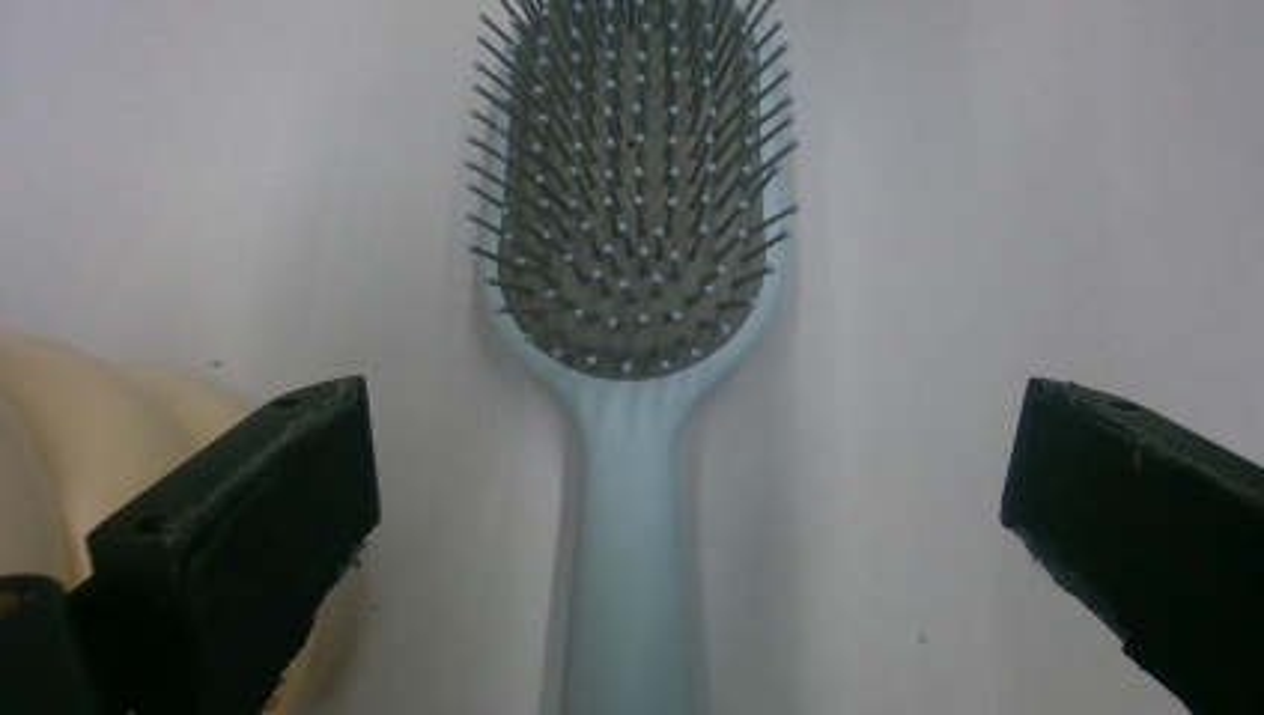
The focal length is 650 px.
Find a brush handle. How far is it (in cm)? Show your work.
Pixel: (624, 677)
Endpoints: (576, 566), (678, 566)
Size in the image = 678 - 576 = 102 px
Real size: about 2.1 cm
Distance = focal length * real size / size in the image = 650 * 2.1 / 102 = 13.4 cm
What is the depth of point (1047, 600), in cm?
14.5
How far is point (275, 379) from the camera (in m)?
0.169
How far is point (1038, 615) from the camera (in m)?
0.144
